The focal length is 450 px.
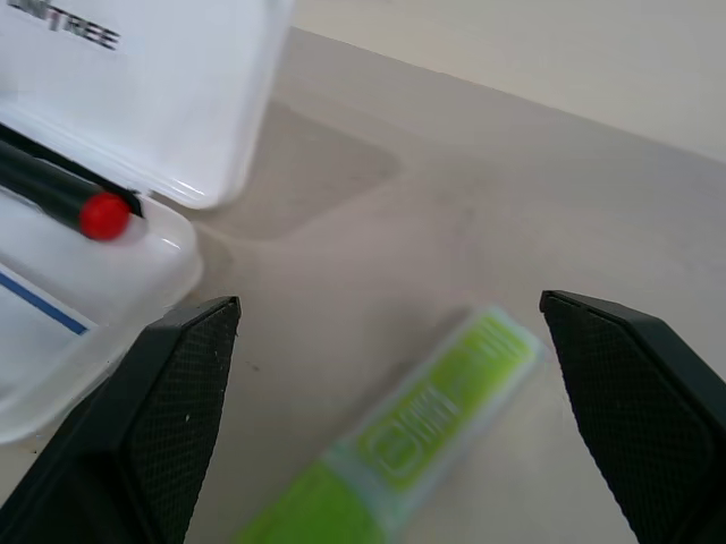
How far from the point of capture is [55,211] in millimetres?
163

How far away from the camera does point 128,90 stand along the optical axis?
6.64 inches

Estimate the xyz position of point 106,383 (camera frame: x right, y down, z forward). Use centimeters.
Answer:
(-3.6, 1.6, 6.4)

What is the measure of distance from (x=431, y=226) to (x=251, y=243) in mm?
79

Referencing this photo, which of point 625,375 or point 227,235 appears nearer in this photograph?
point 625,375

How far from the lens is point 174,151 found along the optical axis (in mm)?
168

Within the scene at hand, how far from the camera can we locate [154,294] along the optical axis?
0.15 meters

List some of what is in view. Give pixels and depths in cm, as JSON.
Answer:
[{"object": "green marker", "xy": [413, 452], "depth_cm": 13.1}]

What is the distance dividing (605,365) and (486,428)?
68 millimetres

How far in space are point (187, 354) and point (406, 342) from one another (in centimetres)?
9.6

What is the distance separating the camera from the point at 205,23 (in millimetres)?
150

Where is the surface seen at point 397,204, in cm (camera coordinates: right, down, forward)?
(1.9, -3.1, 20.8)

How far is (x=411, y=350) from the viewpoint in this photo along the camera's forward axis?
155 mm

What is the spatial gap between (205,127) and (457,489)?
0.14 m

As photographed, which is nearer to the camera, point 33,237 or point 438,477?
point 438,477

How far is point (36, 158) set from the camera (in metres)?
0.17

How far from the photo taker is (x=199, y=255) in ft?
0.55
